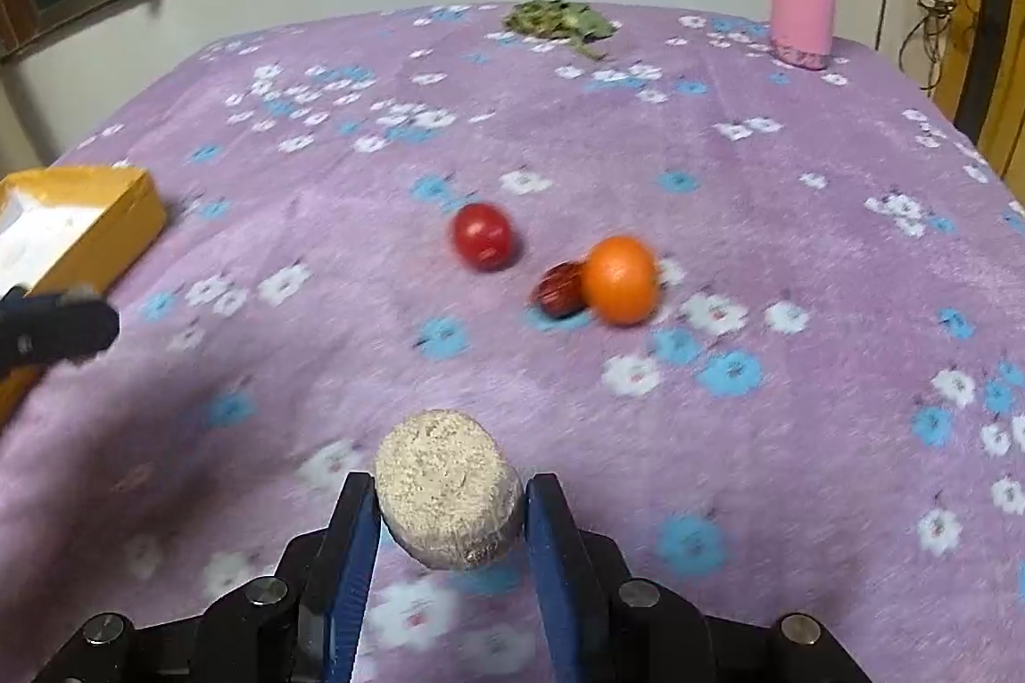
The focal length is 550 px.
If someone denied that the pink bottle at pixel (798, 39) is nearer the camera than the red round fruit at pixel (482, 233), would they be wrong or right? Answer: right
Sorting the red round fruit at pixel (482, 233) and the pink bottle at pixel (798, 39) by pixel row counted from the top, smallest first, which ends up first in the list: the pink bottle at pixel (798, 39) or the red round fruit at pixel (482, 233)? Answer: the pink bottle
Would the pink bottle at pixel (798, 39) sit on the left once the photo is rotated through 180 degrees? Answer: yes
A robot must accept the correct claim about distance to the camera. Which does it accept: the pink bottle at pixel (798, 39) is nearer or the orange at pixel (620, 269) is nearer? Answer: the orange is nearer
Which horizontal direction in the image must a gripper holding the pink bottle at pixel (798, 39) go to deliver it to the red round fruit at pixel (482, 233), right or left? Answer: left
